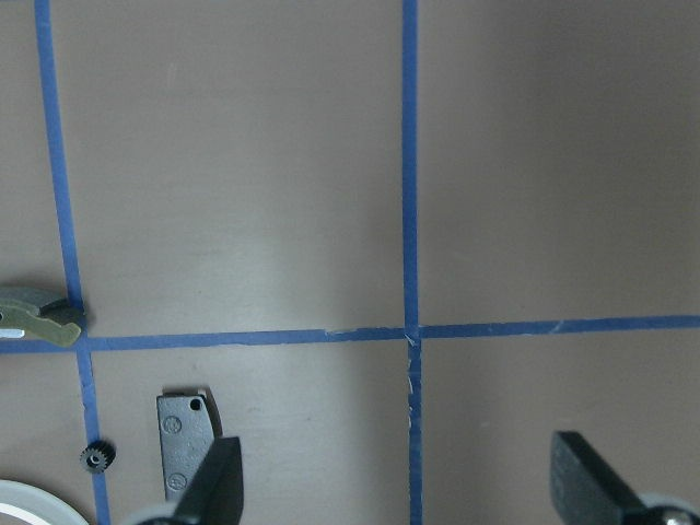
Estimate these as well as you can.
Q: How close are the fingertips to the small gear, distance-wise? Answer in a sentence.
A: The fingertips are 0.302 metres from the small gear.
